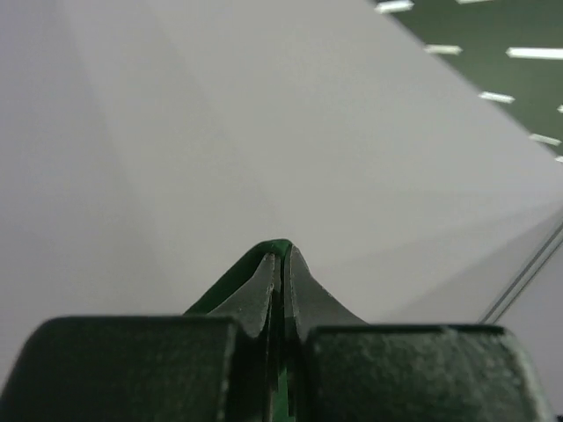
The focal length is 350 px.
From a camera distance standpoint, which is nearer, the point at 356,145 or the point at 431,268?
the point at 356,145

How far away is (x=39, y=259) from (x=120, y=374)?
0.59 metres

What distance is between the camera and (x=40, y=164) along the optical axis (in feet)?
1.47

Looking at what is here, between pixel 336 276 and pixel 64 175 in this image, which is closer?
pixel 64 175

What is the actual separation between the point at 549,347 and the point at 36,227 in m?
1.08

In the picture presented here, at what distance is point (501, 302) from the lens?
89.5 cm

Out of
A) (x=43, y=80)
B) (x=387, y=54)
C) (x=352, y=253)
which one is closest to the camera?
(x=43, y=80)

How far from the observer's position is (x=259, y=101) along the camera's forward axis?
0.49 metres

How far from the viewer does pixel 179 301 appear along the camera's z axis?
61.0 centimetres

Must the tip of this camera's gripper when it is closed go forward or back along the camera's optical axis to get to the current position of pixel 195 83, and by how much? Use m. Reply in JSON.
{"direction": "forward", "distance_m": 0.304}

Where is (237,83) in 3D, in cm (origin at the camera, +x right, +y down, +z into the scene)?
(-6.7, -17.6, 46.8)

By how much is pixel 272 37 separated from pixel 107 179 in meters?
0.30

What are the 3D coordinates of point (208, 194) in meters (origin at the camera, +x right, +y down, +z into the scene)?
(-0.120, -0.028, 0.532)

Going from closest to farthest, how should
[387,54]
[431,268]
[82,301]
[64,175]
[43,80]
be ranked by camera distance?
[43,80] → [64,175] → [387,54] → [82,301] → [431,268]

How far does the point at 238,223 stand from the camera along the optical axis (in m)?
0.57

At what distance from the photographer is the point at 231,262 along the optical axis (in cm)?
60.2

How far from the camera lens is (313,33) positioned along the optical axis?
46.5 centimetres

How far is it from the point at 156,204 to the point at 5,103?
8.38 inches

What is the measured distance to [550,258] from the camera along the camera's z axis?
0.86 m

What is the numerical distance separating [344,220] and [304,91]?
0.794ft

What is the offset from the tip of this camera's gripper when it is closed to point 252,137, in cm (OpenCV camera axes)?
(-4.9, -13.0, 35.9)

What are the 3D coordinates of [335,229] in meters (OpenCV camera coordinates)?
(0.090, 0.031, 0.632)

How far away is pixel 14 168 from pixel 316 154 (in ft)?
1.36

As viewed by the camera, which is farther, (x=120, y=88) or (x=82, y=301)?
(x=82, y=301)

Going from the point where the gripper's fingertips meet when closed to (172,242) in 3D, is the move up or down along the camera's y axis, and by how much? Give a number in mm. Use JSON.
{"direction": "down", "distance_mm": 28}

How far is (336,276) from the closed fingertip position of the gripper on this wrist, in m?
0.56

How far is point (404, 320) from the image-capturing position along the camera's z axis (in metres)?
0.82
